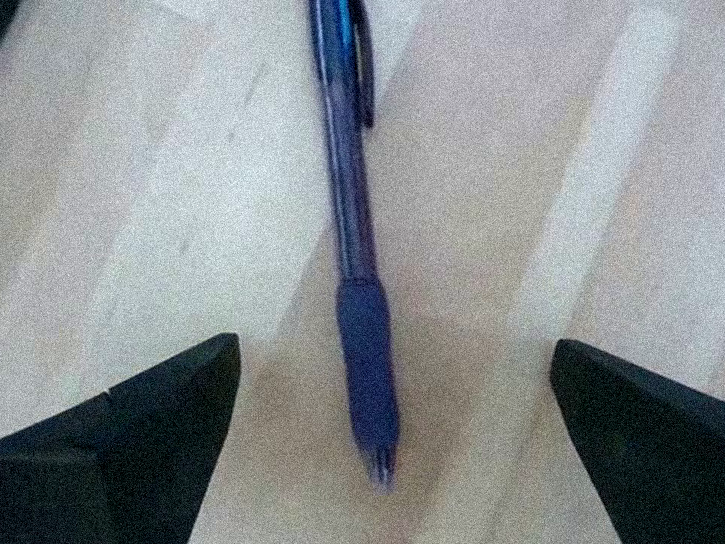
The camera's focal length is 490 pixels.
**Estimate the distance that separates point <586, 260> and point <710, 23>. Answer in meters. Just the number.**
0.064

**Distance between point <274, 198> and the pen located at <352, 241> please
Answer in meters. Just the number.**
0.022

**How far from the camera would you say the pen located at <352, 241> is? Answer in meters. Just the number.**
0.108

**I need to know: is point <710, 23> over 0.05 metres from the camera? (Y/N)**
Y

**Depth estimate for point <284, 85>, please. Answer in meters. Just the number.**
0.118

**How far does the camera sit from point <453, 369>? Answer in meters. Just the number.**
0.109

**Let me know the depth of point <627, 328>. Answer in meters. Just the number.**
0.108

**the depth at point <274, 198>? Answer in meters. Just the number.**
0.115

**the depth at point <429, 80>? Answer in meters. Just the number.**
0.116

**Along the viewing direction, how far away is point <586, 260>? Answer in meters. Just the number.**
0.110

